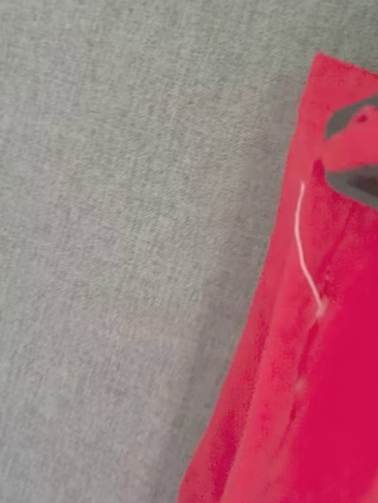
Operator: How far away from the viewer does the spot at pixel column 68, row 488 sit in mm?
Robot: 227
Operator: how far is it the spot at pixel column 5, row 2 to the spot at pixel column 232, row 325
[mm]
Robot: 140
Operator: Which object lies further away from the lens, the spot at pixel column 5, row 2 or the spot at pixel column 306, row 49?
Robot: spot at pixel column 5, row 2
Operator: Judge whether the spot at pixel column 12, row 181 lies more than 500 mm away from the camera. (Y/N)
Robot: N
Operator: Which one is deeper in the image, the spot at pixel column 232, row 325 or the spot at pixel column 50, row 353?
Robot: spot at pixel column 50, row 353
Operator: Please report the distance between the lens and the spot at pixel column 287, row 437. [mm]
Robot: 170
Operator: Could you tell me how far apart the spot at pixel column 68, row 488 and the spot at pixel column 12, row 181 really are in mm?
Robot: 114
